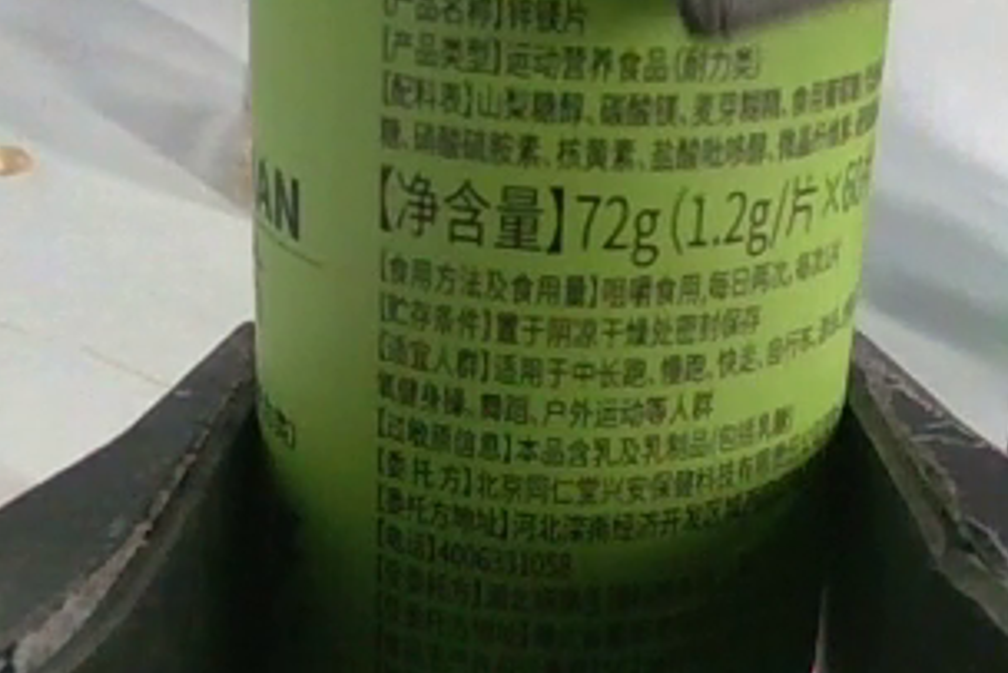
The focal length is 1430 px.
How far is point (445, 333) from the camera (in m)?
0.099
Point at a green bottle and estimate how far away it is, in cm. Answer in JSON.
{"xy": [565, 183], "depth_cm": 9.4}
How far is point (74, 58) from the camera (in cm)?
49.5
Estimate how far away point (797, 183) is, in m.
0.100
